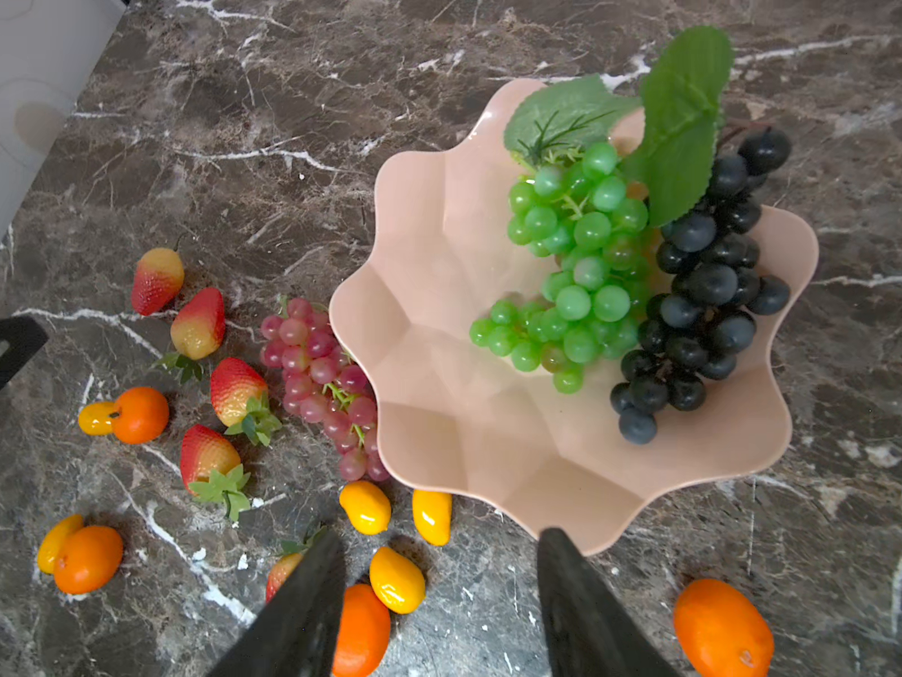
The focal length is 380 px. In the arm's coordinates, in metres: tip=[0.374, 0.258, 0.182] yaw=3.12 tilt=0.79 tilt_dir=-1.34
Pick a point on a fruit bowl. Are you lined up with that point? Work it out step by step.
Fruit bowl: pixel (481, 433)
Spot straight below the gripper: (489, 501)
Error right in the image ≈ -0.007 m
Error up in the image ≈ 0.034 m
Image right, in the arm's axes = (cos(yaw), sin(yaw)) = (cos(3.12), sin(3.12)) = (-1.000, 0.022)
Image up, in the arm's axes = (-sin(yaw), cos(yaw)) = (-0.022, -1.000)
Move = error right × image right + error up × image up = -0.007 × (-1.000, 0.022) + 0.034 × (-0.022, -1.000) = (0.006, -0.034) m
Goal = tip + move = (0.374, 0.258) + (0.006, -0.034) = (0.380, 0.224) m
Distance to move = √(0.006² + (-0.034)²) = 0.035 m
Lined up (within 0.02 m)? 0.035 ≥ 0.02, so no
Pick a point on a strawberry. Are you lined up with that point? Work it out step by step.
Strawberry: pixel (237, 386)
Spot straight below the gripper: (489, 501)
Error right in the image ≈ -0.188 m
Error up in the image ≈ 0.068 m
Image right, in the arm's axes = (cos(yaw), sin(yaw)) = (cos(3.12), sin(3.12)) = (-1.000, 0.022)
Image up, in the arm's axes = (-sin(yaw), cos(yaw)) = (-0.022, -1.000)
Move = error right × image right + error up × image up = -0.188 × (-1.000, 0.022) + 0.068 × (-0.022, -1.000) = (0.187, -0.072) m
Goal = tip + move = (0.374, 0.258) + (0.187, -0.072) = (0.561, 0.186) m
Distance to move = √(0.187² + (-0.072)²) = 0.200 m
Lined up (within 0.02 m)? 0.200 ≥ 0.02, so no
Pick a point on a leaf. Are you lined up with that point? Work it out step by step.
Leaf: pixel (567, 114)
Spot straight below the gripper: (489, 501)
Error right in the image ≈ 0.054 m
Error up in the image ≈ 0.188 m
Image right, in the arm's axes = (cos(yaw), sin(yaw)) = (cos(3.12), sin(3.12)) = (-1.000, 0.022)
Image up, in the arm's axes = (-sin(yaw), cos(yaw)) = (-0.022, -1.000)
Move = error right × image right + error up × image up = 0.054 × (-1.000, 0.022) + 0.188 × (-0.022, -1.000) = (-0.058, -0.187) m
Goal = tip + move = (0.374, 0.258) + (-0.058, -0.187) = (0.316, 0.071) m
Distance to move = √((-0.058)² + (-0.187)²) = 0.196 m
Lined up (within 0.02 m)? 0.196 ≥ 0.02, so no
